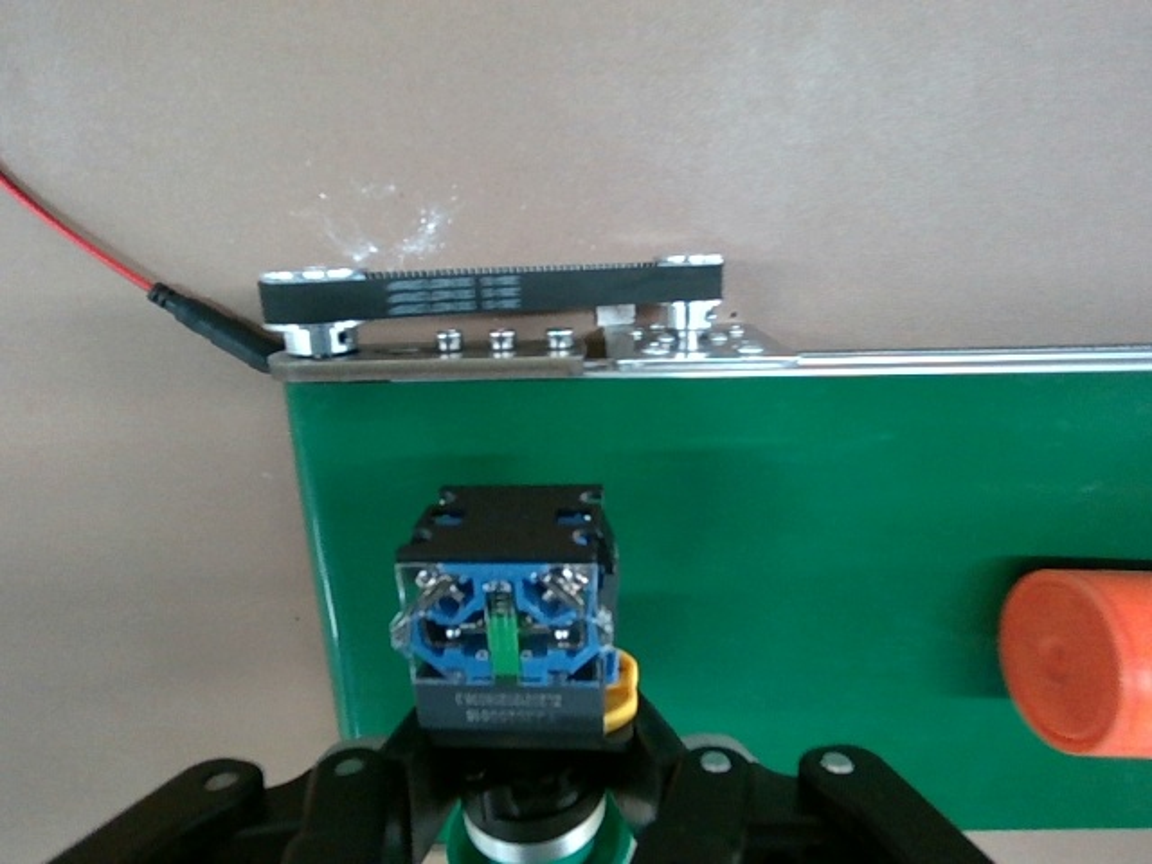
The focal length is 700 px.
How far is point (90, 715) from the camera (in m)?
0.291
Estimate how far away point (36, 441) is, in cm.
25.4
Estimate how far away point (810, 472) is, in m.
0.184
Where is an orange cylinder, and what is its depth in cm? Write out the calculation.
Location: (1073, 625)
Opposite edges: (1075, 571), (1075, 753)
Span in the image = 753 - 571 = 182 px
True span ≈ 4.5 cm
Depth = focal length × true span / span in the image = 700 × 4.5 / 182 = 17.3 cm
